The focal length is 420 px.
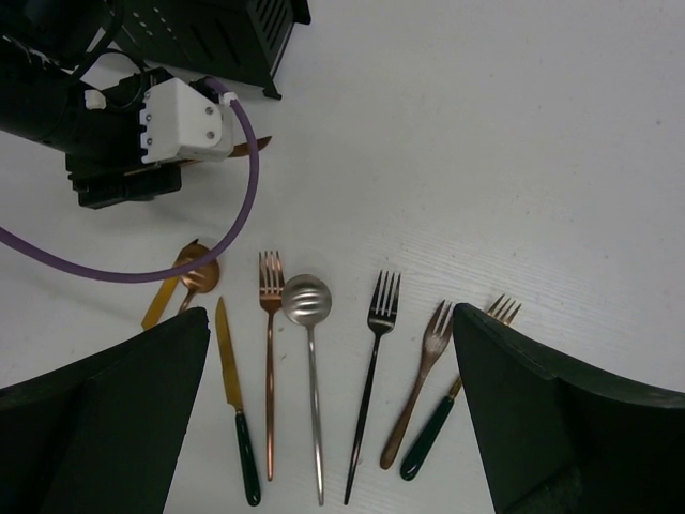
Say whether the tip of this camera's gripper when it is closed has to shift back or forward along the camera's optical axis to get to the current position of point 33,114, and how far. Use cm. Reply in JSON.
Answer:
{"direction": "forward", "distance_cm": 11.6}

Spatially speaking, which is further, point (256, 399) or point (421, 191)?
point (421, 191)

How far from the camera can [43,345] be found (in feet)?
1.429

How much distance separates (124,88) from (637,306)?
488 mm

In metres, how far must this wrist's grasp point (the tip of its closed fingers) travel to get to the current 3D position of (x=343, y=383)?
0.272

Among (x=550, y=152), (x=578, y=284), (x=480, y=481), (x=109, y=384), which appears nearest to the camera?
(x=109, y=384)

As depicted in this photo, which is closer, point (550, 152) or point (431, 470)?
point (431, 470)

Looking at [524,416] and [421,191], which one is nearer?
[524,416]

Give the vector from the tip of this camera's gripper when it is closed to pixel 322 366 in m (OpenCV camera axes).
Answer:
(-0.016, 0.083, 0.258)

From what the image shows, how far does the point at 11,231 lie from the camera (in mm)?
464

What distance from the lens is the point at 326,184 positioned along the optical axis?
443mm

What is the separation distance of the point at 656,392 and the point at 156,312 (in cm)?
43.6

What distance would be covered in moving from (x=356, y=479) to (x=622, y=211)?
36.2 cm

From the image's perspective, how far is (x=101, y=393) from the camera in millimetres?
84

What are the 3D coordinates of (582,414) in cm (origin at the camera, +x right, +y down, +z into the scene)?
(3.8, 2.5, 6.7)

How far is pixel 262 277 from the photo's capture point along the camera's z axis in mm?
424

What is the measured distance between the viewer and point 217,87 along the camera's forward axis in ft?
1.074

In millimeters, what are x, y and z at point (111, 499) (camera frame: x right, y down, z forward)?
(-49, 50, 87)

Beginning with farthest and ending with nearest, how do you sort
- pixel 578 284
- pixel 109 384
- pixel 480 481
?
1. pixel 578 284
2. pixel 480 481
3. pixel 109 384

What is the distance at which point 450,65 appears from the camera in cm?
45.8

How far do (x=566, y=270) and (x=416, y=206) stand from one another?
15.7cm

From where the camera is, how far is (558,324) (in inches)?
15.60

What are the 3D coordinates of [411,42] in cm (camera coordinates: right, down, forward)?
(7.4, -24.2, 46.7)

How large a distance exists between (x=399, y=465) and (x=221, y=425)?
0.173 metres

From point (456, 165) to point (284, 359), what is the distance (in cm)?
26.1

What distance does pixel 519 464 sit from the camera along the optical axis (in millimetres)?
92

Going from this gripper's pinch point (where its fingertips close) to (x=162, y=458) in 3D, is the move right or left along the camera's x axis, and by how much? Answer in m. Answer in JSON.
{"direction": "left", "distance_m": 0.043}
